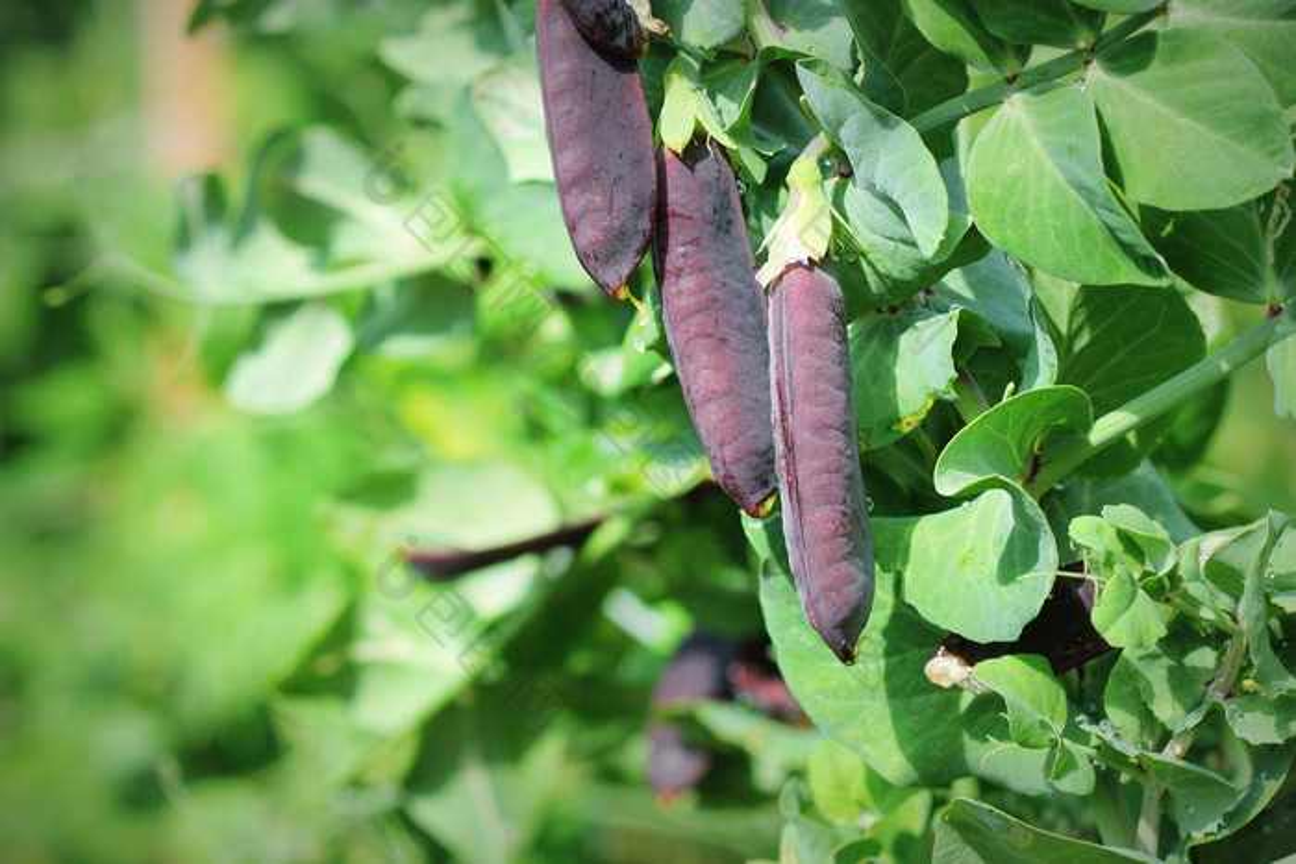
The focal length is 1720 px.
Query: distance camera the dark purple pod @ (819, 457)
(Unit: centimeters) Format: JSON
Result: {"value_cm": 28.9}
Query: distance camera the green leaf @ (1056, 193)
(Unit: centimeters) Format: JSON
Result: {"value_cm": 30.7}
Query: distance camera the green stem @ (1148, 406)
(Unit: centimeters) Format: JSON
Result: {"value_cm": 31.6}
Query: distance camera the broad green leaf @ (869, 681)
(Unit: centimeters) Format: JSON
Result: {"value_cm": 34.1}
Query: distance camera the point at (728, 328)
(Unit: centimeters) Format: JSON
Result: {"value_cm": 29.9}
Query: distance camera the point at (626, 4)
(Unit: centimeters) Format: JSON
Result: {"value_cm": 30.4}
